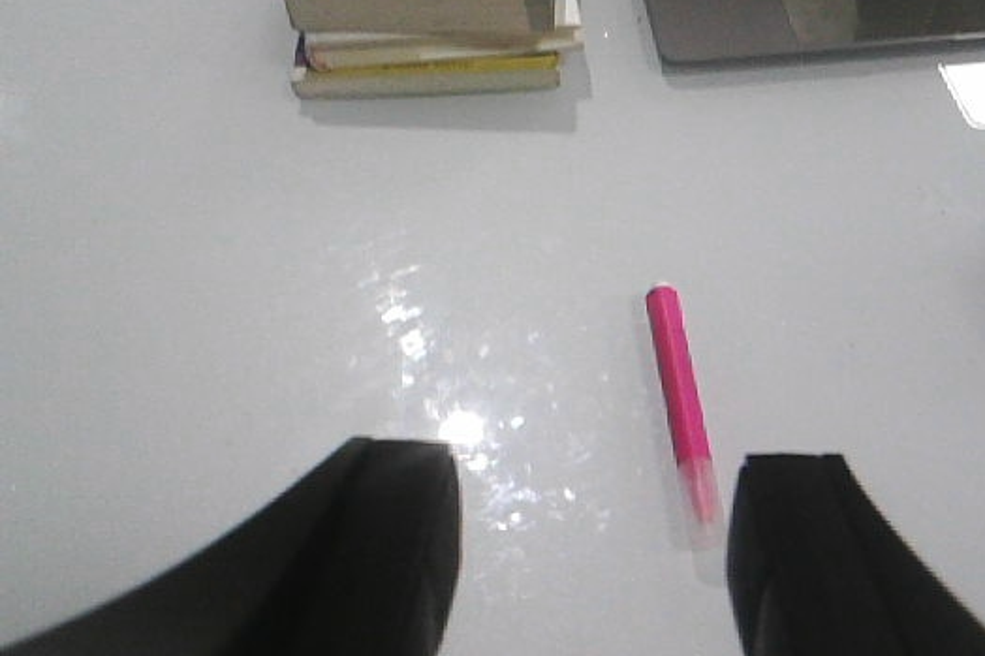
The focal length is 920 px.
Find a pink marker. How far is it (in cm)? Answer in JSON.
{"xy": [687, 425], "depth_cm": 39.4}
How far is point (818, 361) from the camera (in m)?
0.430
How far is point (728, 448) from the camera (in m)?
0.401
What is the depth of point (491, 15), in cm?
50.9
